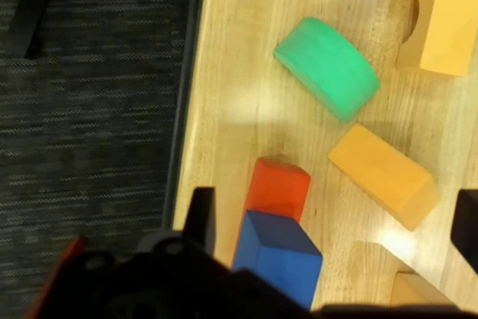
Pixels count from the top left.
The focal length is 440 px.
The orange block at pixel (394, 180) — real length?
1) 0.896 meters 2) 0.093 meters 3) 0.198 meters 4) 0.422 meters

2)

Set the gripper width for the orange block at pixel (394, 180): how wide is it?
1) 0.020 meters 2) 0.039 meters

2)

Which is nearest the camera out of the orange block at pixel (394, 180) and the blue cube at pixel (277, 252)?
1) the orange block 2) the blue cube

2)

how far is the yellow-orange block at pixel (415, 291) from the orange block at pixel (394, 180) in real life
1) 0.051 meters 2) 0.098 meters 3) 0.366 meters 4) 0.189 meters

2)

